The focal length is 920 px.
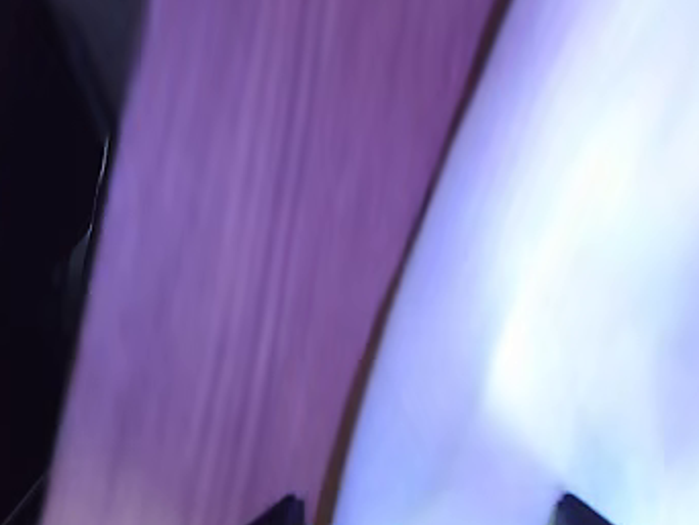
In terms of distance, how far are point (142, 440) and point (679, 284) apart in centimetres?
9.7

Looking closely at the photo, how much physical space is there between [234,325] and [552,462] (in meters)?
0.059

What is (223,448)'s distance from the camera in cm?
14.7

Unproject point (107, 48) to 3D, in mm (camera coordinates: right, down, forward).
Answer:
(-39, -34, 156)

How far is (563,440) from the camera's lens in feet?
0.510

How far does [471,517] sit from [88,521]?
0.060m

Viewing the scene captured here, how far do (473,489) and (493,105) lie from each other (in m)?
0.067

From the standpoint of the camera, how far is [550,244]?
0.529ft

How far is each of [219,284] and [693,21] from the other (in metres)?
0.102

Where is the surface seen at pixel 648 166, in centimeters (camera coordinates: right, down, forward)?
(5.5, -1.8, 16.8)

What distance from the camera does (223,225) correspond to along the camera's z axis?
15.4 cm

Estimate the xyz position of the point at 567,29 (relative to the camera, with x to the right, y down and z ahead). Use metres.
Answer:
(0.039, -0.042, 0.168)

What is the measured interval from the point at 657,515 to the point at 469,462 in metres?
0.036

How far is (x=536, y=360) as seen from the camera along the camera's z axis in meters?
0.157

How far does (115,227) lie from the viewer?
149mm

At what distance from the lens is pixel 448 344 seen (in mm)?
154

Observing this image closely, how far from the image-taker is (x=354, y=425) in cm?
15.3

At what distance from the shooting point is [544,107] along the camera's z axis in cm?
16.4
